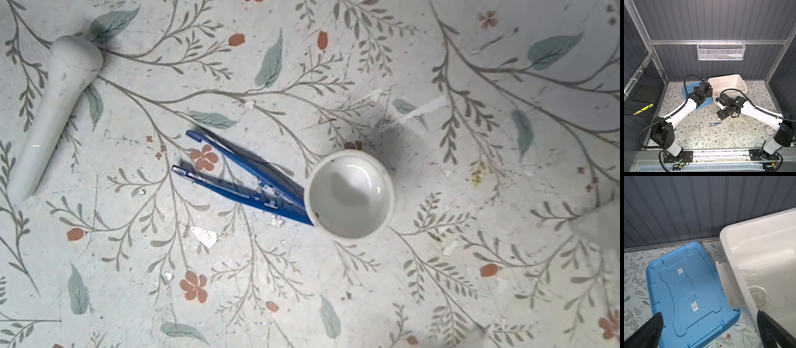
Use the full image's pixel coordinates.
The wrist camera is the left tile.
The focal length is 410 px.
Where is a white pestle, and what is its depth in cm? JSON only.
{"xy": [54, 110], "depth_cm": 22.6}
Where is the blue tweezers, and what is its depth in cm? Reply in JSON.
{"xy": [275, 208], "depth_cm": 23.5}
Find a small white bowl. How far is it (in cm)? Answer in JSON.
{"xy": [349, 195], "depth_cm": 23.6}
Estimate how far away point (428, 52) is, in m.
0.23
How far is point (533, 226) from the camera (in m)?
0.24
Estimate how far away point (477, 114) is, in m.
0.23
